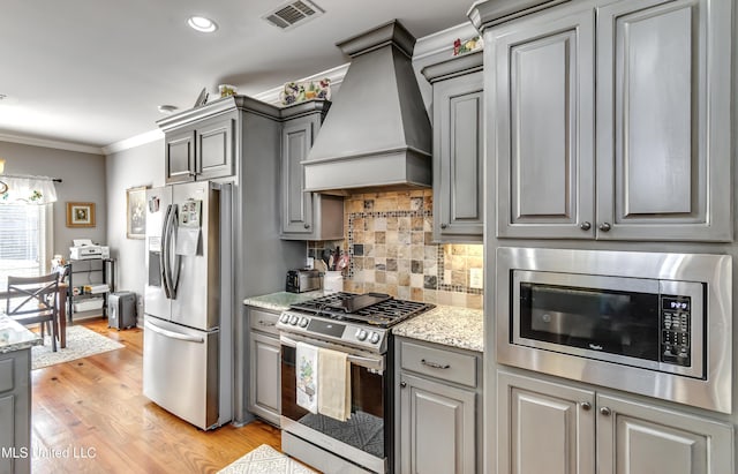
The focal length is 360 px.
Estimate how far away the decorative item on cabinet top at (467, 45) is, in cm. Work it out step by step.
Edges: (452, 47), (482, 44)
Actual size ≈ 17.1 cm
Size in pixels = √((482 − 452)² + (47 − 44)²) = 30 px
Depth = focal length × actual size / size in pixels = 360 × 17.1 / 30 = 205.2 cm
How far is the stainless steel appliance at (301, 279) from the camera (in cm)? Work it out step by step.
Edges: (285, 281), (321, 281)
Actual size ≈ 29.6 cm
Size in pixels = 321 − 285 = 36 px
Depth = focal length × actual size / size in pixels = 360 × 29.6 / 36 = 296.0 cm
